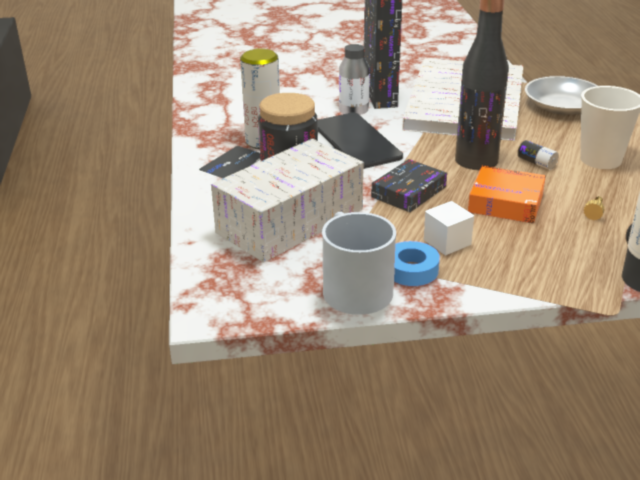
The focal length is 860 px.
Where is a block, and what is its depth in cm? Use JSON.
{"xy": [448, 228], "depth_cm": 98.2}
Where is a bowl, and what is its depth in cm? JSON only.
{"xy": [558, 94], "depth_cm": 136.5}
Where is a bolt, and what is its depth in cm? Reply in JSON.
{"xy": [594, 208], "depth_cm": 105.2}
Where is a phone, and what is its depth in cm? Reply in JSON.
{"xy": [358, 140], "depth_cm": 123.4}
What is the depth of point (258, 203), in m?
0.971
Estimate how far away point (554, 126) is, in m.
1.281
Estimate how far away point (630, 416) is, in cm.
180.2
